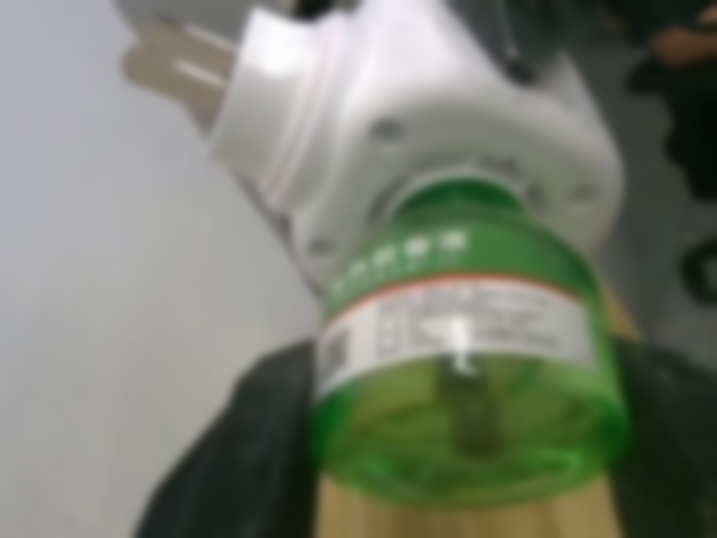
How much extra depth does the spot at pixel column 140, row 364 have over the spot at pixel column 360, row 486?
Approximately 0.360 meters

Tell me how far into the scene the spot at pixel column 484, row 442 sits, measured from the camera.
Approximately 0.070 meters

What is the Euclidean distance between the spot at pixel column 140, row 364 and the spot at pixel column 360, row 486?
Approximately 0.395 meters

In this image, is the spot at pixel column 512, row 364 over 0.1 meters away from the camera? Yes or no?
No

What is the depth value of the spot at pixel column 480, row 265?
Approximately 0.071 meters

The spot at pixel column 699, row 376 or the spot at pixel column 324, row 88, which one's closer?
The spot at pixel column 699, row 376

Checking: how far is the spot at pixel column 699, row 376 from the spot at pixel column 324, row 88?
Approximately 0.067 meters

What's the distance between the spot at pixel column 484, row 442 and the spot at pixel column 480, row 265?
Approximately 0.021 meters

